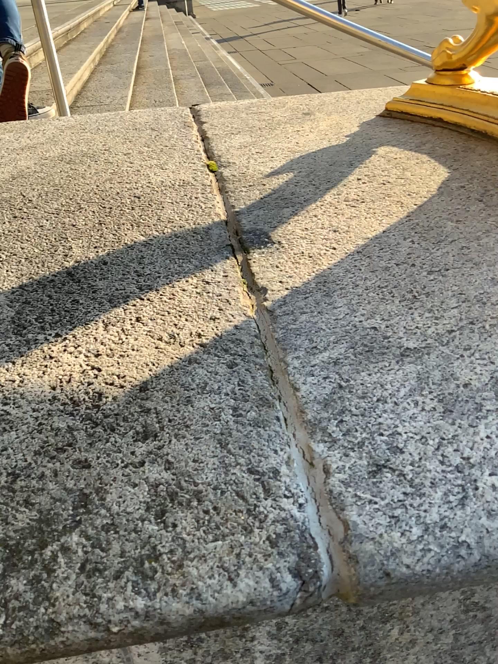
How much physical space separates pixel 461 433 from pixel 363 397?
8 cm

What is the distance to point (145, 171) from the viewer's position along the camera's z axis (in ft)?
3.16

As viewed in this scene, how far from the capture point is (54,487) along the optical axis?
1.30 ft

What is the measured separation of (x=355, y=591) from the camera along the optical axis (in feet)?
1.13

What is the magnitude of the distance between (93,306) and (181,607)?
349 mm

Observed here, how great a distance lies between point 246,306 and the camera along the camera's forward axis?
58cm

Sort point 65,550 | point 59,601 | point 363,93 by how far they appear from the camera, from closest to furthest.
1. point 59,601
2. point 65,550
3. point 363,93

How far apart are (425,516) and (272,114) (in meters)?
1.14

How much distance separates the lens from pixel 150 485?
1.29 ft

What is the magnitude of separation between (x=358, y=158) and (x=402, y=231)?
308 mm

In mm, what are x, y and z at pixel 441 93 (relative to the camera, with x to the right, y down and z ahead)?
(403, -483, 1146)

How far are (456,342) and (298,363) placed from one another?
15 cm

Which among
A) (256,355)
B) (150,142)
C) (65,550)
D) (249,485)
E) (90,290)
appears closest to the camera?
(65,550)

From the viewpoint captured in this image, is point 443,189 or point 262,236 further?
point 443,189

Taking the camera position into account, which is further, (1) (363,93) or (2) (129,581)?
(1) (363,93)

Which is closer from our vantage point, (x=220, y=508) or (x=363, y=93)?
(x=220, y=508)

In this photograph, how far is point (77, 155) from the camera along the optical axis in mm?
1085

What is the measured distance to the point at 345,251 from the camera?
2.19ft

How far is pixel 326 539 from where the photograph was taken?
14.0 inches

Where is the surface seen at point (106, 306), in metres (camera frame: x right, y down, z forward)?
(-0.15, -0.02, 0.59)

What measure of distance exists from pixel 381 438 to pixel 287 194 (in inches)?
19.5

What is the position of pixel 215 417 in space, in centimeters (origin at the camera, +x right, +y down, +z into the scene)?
(-3, 8, 44)

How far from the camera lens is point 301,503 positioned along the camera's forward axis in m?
0.38
